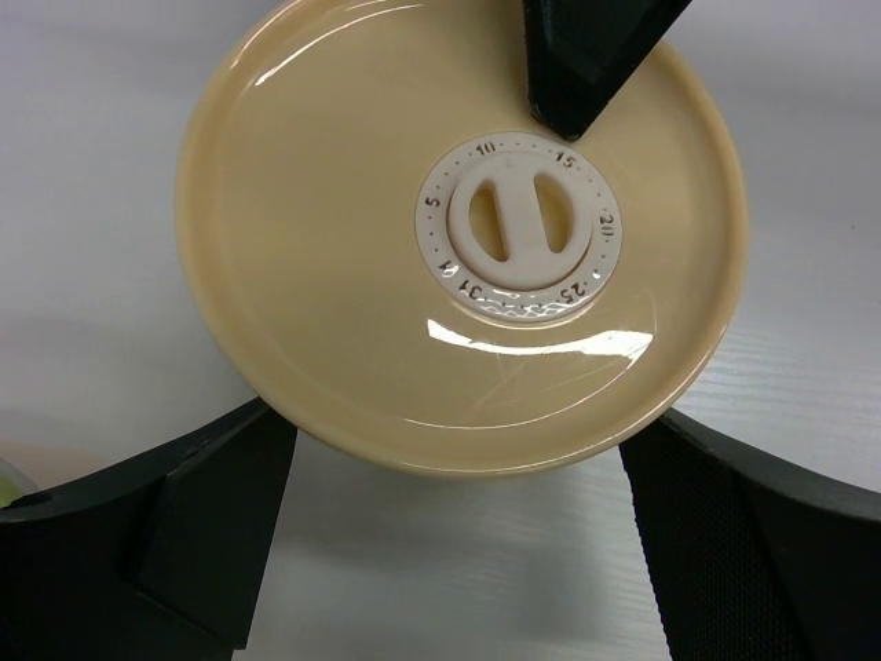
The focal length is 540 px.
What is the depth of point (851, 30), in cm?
23.8
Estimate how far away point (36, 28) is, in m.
0.227
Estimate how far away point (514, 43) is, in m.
0.118
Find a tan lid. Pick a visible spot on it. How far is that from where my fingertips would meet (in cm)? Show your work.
Where the fingertips would meet: at (450, 400), depth ≈ 14.9 cm
Tan lid: at (328, 117), depth ≈ 11.1 cm
Forward = object depth − fingertip depth = 11.1 − 14.9 = -3.8 cm
Right of the fingertips ≈ -2.6 cm
Down from the fingertips ≈ -6.3 cm
Distance = √(forward² + right² + down²) = √((-3.8)² + (-2.6)² + (-6.3)²) = 7.8 cm
